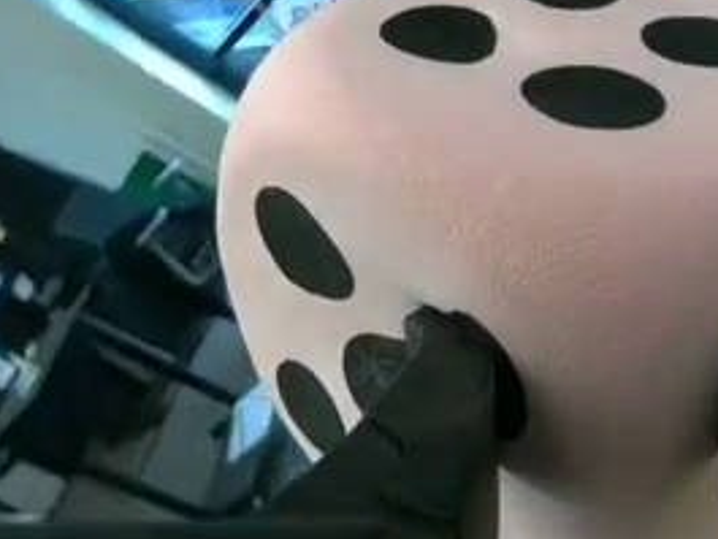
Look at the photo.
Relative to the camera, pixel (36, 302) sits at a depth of 411 cm.
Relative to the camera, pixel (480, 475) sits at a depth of 8 cm.
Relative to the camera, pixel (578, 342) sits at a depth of 9 cm.
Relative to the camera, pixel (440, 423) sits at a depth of 8 cm.
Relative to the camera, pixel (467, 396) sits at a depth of 8 cm.
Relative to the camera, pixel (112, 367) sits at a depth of 385 cm.
